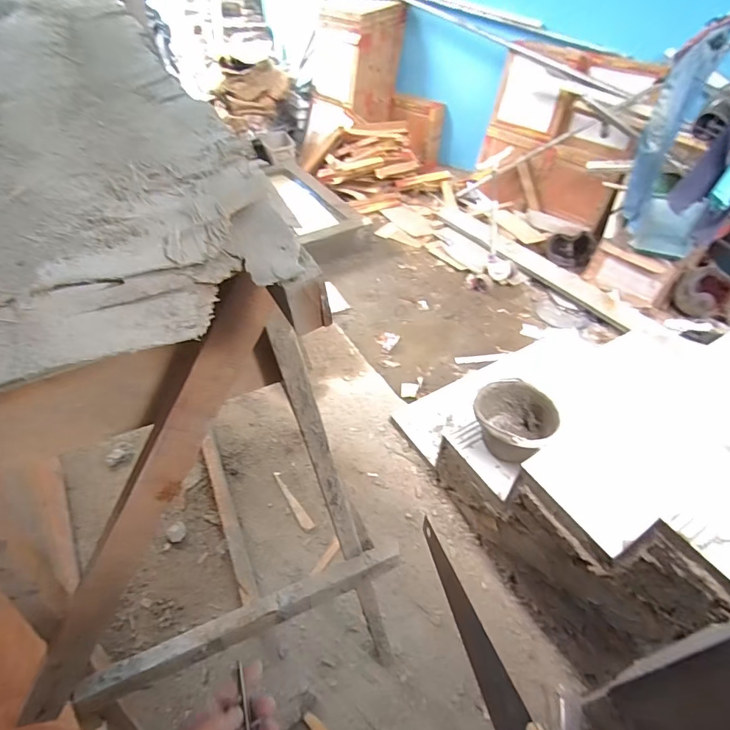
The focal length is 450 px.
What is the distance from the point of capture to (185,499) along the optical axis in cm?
156.7

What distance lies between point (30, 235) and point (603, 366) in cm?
195.8

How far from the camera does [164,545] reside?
56.71 inches

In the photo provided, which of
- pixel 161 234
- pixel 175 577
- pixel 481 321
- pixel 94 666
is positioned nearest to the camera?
pixel 161 234

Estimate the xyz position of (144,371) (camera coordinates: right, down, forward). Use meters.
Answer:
(-0.275, 0.008, 0.558)

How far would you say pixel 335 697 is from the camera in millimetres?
1149

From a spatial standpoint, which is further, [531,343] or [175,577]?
[531,343]

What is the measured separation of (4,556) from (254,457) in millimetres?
1122

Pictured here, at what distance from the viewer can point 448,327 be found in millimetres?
2542

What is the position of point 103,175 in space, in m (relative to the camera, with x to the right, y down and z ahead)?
(-0.255, -0.185, 0.435)

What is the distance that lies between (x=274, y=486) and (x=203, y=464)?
0.28 meters

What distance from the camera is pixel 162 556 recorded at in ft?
4.65

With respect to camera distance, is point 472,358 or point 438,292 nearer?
point 472,358

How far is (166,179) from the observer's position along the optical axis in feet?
1.42

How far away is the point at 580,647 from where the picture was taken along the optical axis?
1.21 meters

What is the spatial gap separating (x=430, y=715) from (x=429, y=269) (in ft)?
7.48

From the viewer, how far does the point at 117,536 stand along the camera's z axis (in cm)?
57.4

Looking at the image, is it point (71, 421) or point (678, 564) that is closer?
point (71, 421)

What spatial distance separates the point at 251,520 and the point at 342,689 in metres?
0.57

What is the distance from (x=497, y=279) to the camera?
2.66 m

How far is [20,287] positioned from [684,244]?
2.83m

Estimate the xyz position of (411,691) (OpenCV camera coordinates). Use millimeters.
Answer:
(122, 851, 1165)

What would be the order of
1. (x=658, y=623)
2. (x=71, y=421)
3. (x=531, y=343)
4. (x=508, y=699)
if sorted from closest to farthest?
(x=508, y=699) < (x=71, y=421) < (x=658, y=623) < (x=531, y=343)
